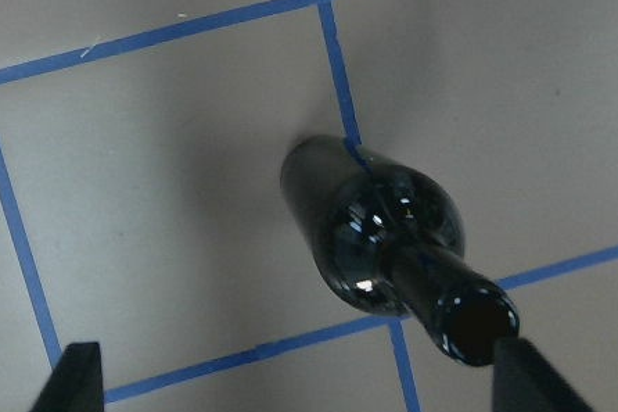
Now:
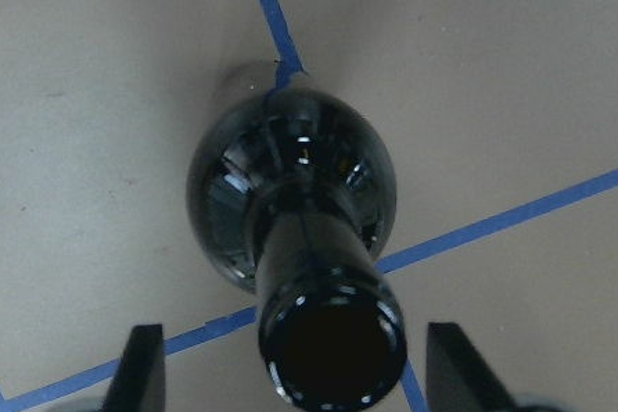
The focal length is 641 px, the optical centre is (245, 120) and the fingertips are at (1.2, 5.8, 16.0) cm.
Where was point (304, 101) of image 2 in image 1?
[399, 173]
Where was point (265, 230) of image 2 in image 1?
[391, 258]
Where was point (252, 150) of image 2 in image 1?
[368, 206]
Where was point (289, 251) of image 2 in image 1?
[429, 269]
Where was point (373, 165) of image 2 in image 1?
[453, 224]
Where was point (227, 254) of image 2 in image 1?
[343, 274]
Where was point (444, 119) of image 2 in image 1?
[465, 198]
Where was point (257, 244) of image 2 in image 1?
[384, 266]
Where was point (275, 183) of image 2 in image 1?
[393, 231]
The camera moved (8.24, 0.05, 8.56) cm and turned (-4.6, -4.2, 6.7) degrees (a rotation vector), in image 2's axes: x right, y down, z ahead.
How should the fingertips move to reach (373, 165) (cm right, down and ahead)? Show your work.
In image 1: (453, 224)
Lens distortion: small
With the camera's turn undone = (453, 224) rotated by (4.6, 4.2, -6.7) degrees = (512, 146)
Parallax in x = 512 - 373 = 139 px
Pixels from centre = 512 - 245 = 267 px
Depth = (focal length × move right - pixels from centre × move ahead) / parallax = (641 × 8.24 - 267 × 8.56) / 139 = (5281.84 - 2285.52) / 139 = 2996.32 / 139 = 21.6 cm
Right of the camera = (x - centre x) × depth / focal length = (373 - 245) × 21.6 / 641 = 4.3 cm
Down from the camera = (y - centre y) × depth / focal length = (165 - 120) × 21.6 / 641 = 1.5 cm
Offset = (right, down, depth) - fingertips = (4.3, 1.5, 21.6) - (1.2, 5.8, 16.0) = (3.1, -4.3, 5.6) cm
Would closing now pinch that exact spot? no
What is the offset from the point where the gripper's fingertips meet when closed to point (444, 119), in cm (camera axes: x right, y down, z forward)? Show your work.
In image 1: (465, 198)
Lens distortion: small
With the camera's turn undone = (465, 198) rotated by (4.6, 4.2, -6.7) degrees = (522, 118)
Parallax in x = 522 - 444 = 78 px
Pixels from centre = 522 - 245 = 277 px
Depth = (focal length × move right - pixels from centre × move ahead) / parallax = (641 × 8.24 - 277 × 8.56) / 78 = (5281.84 - 2371.12) / 78 = 2910.72 / 78 = 37.3 cm
Right of the camera = (x - centre x) × depth / focal length = (444 - 245) × 37.3 / 641 = 11.6 cm
Down from the camera = (y - centre y) × depth / focal length = (119 - 120) × 37.3 / 641 = -0.1 cm
Offset = (right, down, depth) - fingertips = (11.6, -0.1, 37.3) - (1.2, 5.8, 16.0) = (10.4, -5.9, 21.3) cm
Would closing now pinch that exact spot? no
